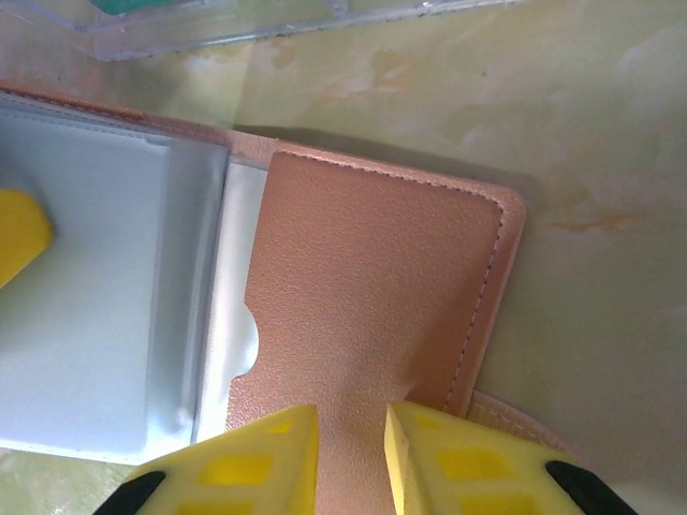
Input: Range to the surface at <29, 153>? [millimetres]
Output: Roughly 105 mm
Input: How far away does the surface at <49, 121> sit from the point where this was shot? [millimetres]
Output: Roughly 104 mm
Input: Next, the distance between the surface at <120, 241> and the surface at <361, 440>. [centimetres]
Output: Roughly 7.8 cm
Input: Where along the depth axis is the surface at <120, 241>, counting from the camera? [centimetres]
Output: Roughly 10.7 cm
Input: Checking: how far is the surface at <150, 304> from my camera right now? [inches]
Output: Roughly 4.4 in
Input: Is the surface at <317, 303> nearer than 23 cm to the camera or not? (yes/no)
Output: Yes
